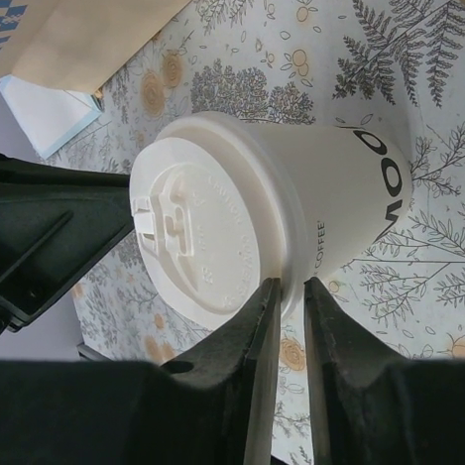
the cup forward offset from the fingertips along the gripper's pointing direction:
16 mm
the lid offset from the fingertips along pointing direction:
23 mm
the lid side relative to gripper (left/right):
left
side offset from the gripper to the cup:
left 9 mm
